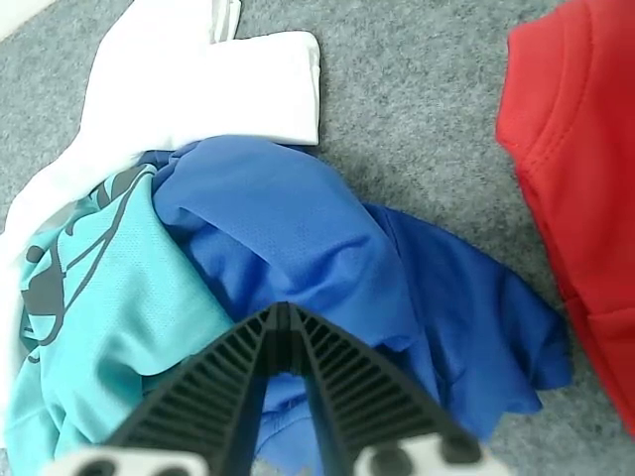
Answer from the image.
Q1. Quick one: depth of the blue shirt @ [299, 239] (inches)? Reply in plain English.
A1. Roughly 6.5 inches from the viewpoint.

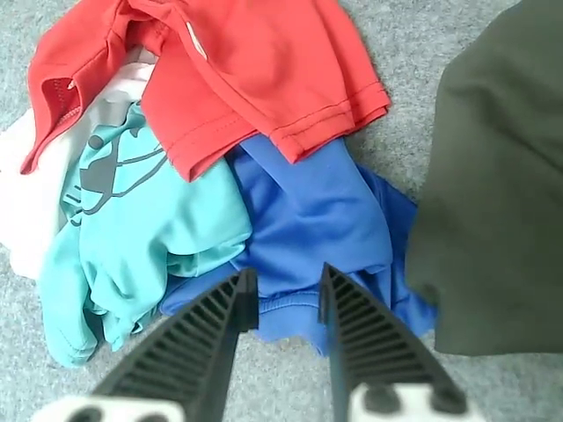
Q2. Quick one: depth of the pale shirt @ [35, 194] (inches)? Reply in plain English.
A2. Roughly 11.2 inches from the viewpoint.

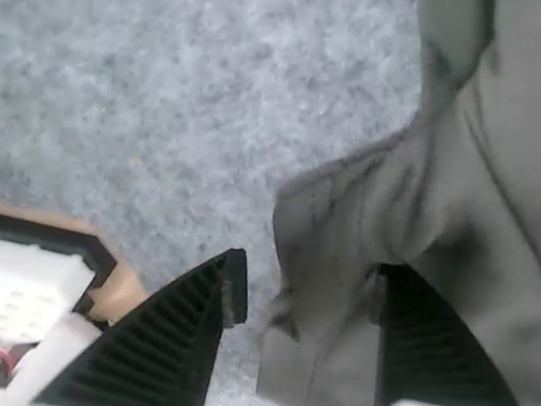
Q3. Quick one: depth of the spot at [533, 137] (inches)? Reply in plain English.
A3. Roughly 4.2 inches from the viewpoint.

